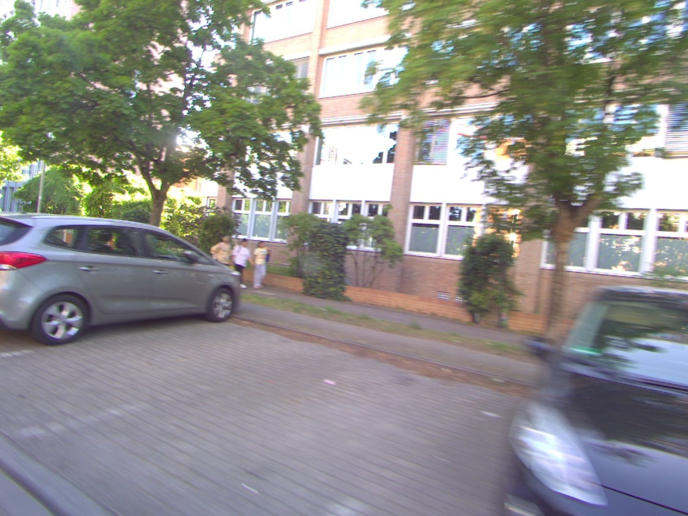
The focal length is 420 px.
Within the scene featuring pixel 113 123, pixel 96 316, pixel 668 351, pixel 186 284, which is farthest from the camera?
pixel 113 123

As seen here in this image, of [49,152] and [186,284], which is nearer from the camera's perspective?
[186,284]

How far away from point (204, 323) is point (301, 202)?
45.1 ft

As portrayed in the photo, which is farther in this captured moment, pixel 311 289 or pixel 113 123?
pixel 311 289

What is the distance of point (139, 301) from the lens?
6.32 meters

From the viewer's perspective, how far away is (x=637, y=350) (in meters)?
3.29

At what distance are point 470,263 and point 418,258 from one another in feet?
22.0

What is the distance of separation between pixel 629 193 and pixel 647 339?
5.67m

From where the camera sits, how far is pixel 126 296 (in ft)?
20.2

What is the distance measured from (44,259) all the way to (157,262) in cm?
158

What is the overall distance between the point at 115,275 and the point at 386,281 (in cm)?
1303

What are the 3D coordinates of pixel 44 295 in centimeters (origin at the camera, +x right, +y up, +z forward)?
(-357, -43, 520)

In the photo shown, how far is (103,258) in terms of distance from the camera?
587cm

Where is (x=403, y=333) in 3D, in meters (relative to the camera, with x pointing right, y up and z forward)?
(1.18, -1.44, 8.29)

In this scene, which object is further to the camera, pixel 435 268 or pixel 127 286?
pixel 435 268

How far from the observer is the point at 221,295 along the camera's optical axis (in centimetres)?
775

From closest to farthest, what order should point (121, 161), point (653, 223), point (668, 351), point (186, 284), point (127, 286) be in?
1. point (668, 351)
2. point (127, 286)
3. point (186, 284)
4. point (653, 223)
5. point (121, 161)

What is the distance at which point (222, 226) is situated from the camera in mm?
17012

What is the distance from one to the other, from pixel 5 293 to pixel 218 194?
65.3 feet

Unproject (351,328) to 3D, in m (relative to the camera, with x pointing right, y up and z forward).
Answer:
(0.15, -1.34, 8.30)

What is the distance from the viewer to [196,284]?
718cm

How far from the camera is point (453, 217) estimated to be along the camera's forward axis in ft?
68.6

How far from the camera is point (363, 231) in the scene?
15.7 metres
